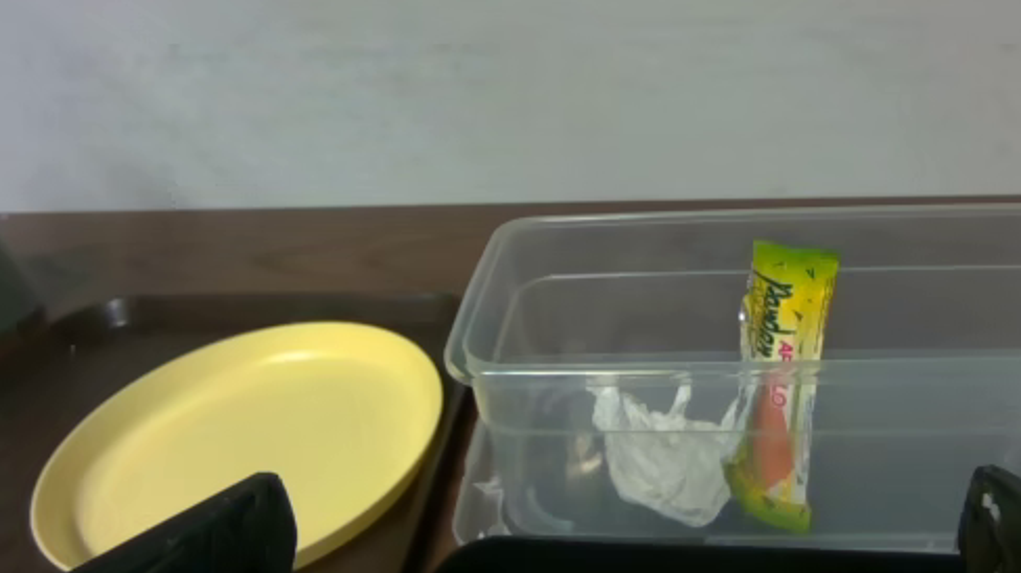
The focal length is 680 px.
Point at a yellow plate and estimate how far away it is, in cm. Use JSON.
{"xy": [306, 400], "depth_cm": 38.2}
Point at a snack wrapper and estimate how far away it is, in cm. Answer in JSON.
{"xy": [793, 277], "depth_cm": 32.6}
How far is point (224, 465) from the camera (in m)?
0.342
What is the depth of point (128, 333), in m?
0.457
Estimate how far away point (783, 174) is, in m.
0.600
